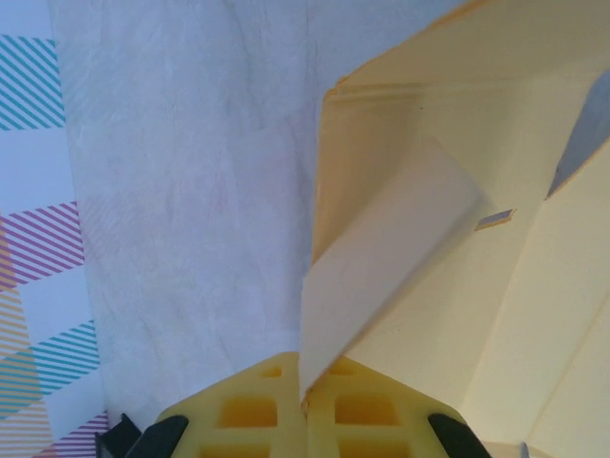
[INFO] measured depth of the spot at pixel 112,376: 53.9 cm
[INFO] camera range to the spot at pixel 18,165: 39.5 cm
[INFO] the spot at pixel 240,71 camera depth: 25.6 cm
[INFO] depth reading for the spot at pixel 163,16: 28.4 cm
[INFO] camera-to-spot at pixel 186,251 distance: 34.8 cm
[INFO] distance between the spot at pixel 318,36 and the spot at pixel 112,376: 53.6 cm
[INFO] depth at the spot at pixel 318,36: 21.6 cm
